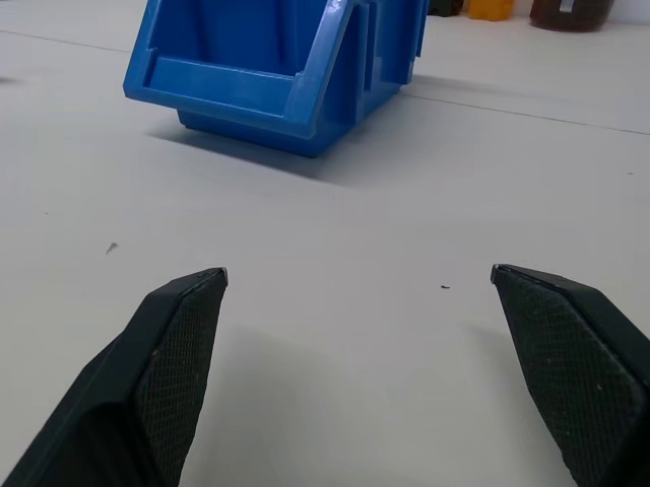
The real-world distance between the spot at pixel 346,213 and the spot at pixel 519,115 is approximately 165 millimeters.
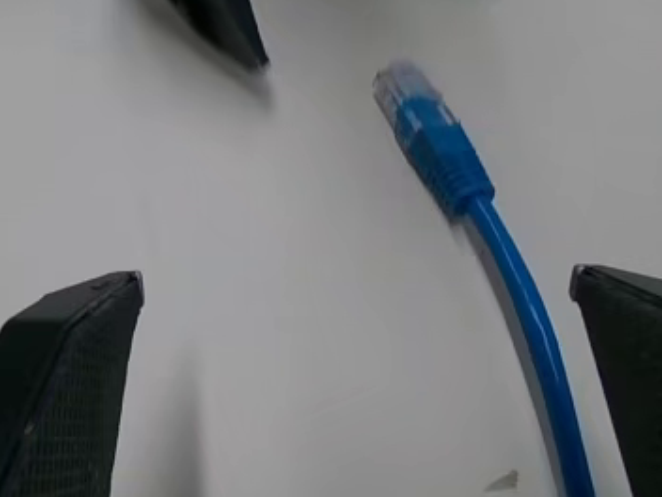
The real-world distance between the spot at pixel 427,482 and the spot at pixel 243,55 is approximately 103 millimeters.
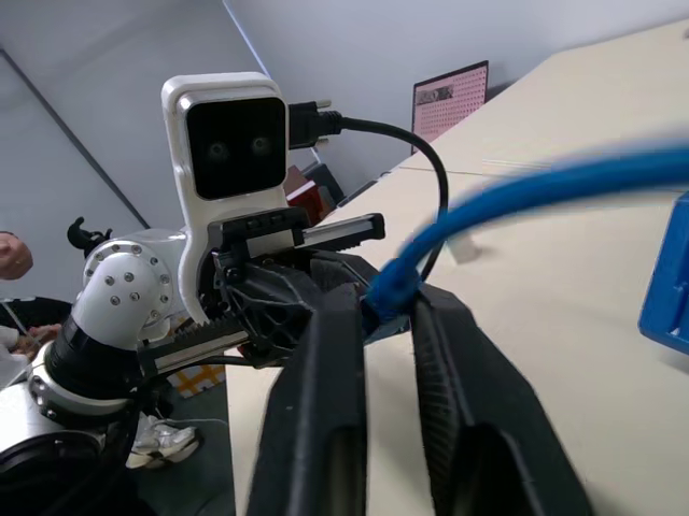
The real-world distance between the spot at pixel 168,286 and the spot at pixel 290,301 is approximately 146 millimeters.
